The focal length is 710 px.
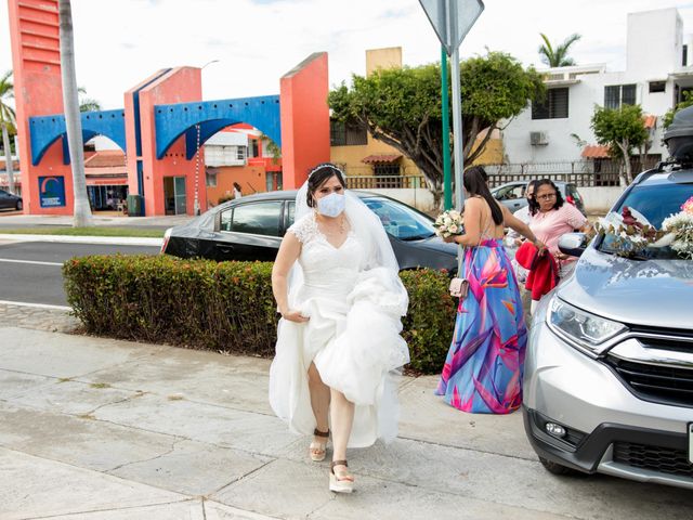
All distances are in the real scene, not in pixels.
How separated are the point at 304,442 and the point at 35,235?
19322mm

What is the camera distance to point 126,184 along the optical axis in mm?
41250

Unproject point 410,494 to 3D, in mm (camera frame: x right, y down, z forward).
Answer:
(344, 1250, 3801)

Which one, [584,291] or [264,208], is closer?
[584,291]

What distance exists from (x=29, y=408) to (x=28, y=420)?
0.30 meters

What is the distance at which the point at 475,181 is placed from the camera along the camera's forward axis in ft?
17.0

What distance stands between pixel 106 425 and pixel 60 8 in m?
19.9

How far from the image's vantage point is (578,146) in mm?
33375

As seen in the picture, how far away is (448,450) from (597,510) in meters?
1.05

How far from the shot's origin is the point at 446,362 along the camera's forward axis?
207 inches

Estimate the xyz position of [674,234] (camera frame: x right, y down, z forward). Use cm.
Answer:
(181, -14, 395)

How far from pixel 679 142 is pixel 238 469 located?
13.8 feet

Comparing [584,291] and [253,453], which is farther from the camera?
[253,453]

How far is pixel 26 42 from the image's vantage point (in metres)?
33.1

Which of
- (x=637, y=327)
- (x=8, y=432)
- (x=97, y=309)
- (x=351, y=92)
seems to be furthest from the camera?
(x=351, y=92)

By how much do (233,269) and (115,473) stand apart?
116 inches

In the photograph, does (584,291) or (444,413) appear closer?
(584,291)

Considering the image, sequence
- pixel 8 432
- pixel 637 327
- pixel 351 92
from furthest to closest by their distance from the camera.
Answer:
pixel 351 92 > pixel 8 432 > pixel 637 327

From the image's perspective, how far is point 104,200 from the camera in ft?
140

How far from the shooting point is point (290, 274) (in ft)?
14.3

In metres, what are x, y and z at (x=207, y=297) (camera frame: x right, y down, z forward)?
(-1.36, 0.37, 6.97)

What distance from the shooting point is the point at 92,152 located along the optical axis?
4884cm

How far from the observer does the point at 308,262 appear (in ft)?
13.5
